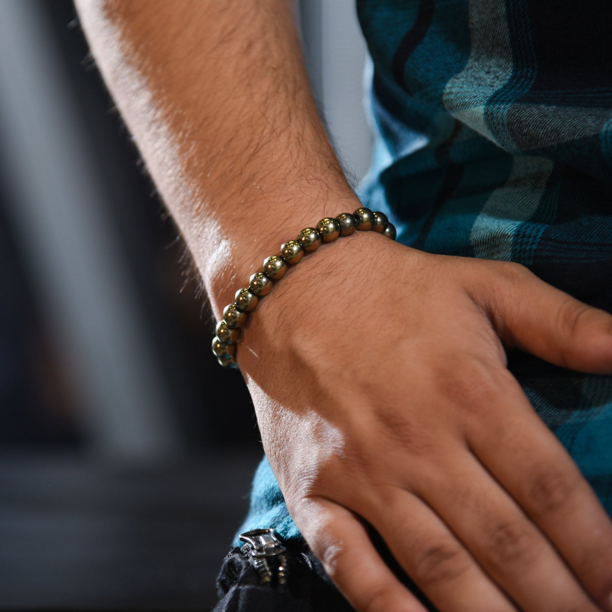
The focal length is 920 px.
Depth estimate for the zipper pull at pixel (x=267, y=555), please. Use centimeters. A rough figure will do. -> 28 centimeters
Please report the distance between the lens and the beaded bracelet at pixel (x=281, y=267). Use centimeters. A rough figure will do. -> 29 centimeters
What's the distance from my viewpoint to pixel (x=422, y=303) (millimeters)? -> 269 millimeters
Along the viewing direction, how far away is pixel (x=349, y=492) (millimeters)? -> 263 millimeters
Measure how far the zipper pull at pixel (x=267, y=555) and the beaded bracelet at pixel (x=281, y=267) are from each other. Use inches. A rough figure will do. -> 3 inches
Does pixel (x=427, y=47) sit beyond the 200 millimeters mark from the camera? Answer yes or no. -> Yes
